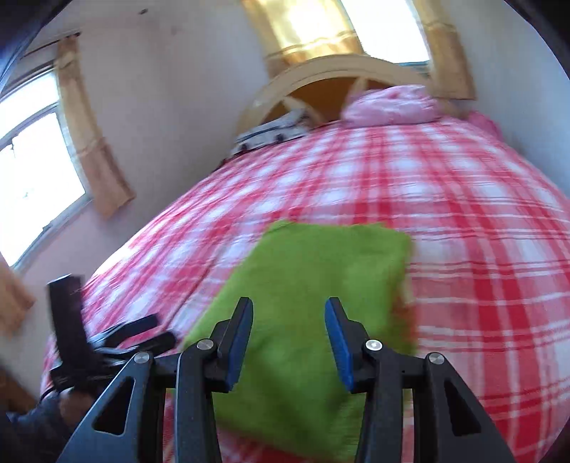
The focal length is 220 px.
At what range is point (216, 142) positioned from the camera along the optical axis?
1.894 metres

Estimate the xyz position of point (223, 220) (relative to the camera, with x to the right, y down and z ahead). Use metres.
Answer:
(-0.154, -0.055, 0.512)

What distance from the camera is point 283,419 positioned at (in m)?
0.125

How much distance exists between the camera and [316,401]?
129 mm

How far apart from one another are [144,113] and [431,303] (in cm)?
226.6

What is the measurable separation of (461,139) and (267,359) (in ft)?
2.815

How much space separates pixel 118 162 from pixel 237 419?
1875mm

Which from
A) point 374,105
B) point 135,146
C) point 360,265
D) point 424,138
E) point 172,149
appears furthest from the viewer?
point 172,149

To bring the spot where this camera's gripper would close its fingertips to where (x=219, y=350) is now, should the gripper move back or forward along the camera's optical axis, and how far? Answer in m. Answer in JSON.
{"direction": "back", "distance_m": 0.057}

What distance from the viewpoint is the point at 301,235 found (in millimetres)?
308

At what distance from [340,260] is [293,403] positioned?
16.0cm

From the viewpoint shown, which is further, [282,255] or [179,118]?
[179,118]

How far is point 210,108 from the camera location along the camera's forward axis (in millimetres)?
1691

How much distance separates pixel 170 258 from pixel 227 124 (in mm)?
1739

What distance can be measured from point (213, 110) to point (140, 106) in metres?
0.720

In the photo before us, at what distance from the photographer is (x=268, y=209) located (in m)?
0.477

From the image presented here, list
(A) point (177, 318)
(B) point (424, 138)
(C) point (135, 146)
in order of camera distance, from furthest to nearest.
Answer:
(C) point (135, 146) → (B) point (424, 138) → (A) point (177, 318)

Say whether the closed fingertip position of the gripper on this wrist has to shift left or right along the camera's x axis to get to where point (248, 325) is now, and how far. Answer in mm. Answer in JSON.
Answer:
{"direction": "left", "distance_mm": 20}

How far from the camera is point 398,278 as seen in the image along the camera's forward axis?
0.198m

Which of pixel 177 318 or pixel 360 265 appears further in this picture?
pixel 177 318

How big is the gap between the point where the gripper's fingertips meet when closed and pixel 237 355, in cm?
5.5

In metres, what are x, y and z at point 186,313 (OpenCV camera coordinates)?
(-0.147, 0.101, 0.286)

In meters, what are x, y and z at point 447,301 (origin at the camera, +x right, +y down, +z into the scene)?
(0.157, 0.056, 0.167)

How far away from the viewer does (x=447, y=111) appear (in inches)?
38.63

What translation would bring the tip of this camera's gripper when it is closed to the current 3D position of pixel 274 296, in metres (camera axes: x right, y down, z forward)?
(-0.014, 0.019, 0.097)

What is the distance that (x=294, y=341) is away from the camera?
0.572 feet

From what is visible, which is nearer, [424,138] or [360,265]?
[360,265]
